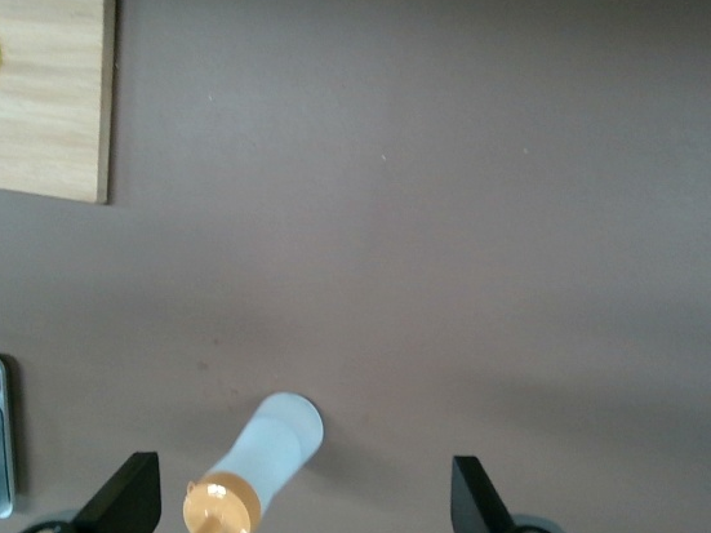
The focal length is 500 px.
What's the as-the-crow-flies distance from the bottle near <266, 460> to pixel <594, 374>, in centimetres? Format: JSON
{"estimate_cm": 28.5}
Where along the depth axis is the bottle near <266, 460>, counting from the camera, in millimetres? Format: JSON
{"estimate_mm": 389}
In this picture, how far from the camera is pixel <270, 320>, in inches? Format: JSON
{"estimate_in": 19.2}
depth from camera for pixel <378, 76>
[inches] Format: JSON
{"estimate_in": 17.1}
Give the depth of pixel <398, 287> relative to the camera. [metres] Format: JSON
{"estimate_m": 0.455}
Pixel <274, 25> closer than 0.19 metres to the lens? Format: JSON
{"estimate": false}
